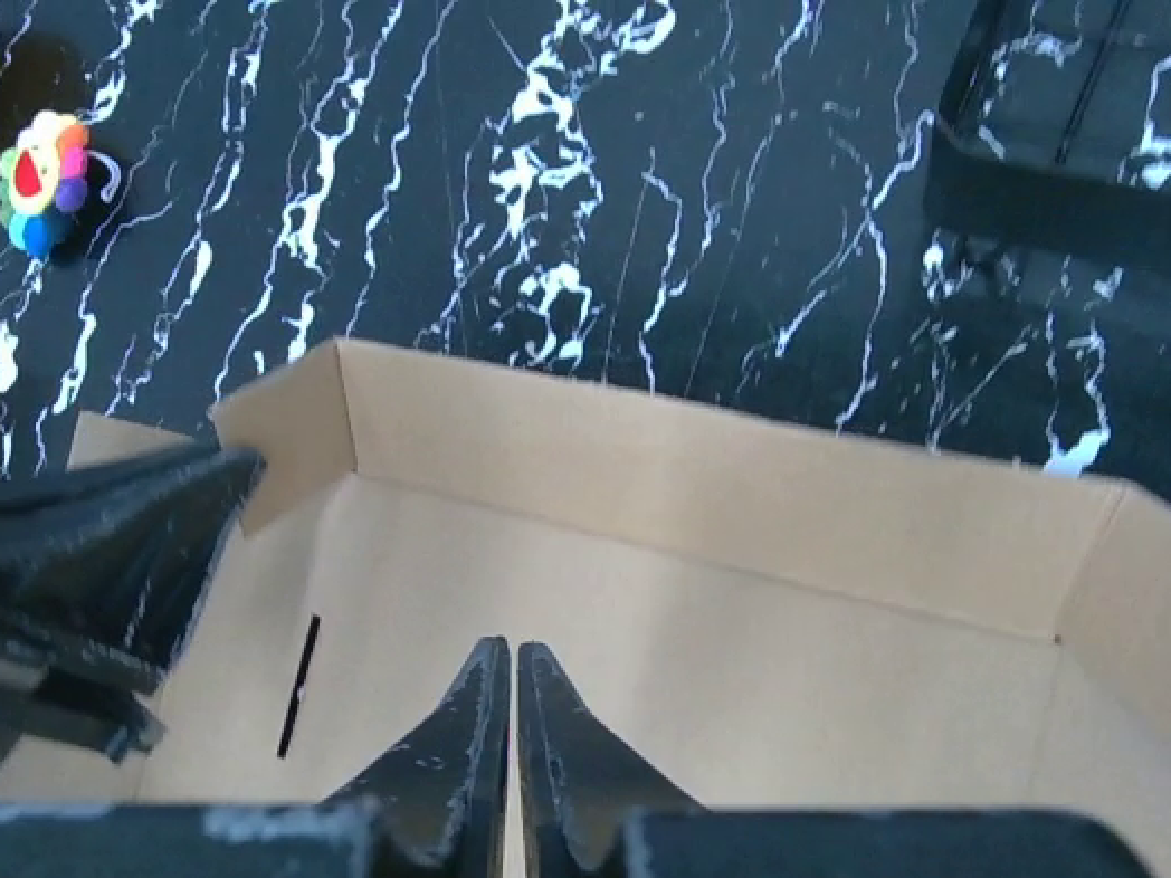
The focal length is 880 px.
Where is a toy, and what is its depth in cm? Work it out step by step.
Pixel: (43, 188)
Edges: (43, 112), (43, 258)
Size in the image = 258 - 112 = 146 px
True size ≈ 7.3 cm
Distance from the camera = focal length × true size / size in the image = 880 × 7.3 / 146 = 44.0 cm
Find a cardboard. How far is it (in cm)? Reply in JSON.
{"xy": [807, 615], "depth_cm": 23.9}
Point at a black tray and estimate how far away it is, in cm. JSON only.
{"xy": [1040, 166], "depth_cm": 22.5}
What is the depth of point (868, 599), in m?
0.23
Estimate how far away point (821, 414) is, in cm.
30.4
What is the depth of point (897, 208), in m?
0.30
